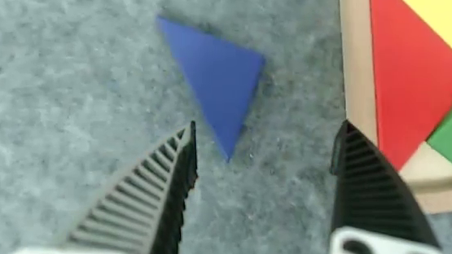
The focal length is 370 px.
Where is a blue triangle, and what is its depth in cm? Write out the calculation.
Pixel: (214, 73)
Edges: (192, 89), (260, 54)
Span in pixels = √((260 - 192)² + (89 - 54)²) = 76 px
Actual span ≈ 3.2 cm
Depth = focal length · actual span / span in pixels = 370 · 3.2 / 76 = 15.6 cm
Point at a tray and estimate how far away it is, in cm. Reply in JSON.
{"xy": [350, 53], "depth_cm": 16.1}
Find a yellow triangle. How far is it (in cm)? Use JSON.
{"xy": [447, 3], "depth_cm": 16.5}
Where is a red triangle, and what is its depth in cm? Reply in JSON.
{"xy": [406, 85], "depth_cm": 16.3}
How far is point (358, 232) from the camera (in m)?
0.078
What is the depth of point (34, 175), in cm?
15.2
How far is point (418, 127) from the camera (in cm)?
16.4
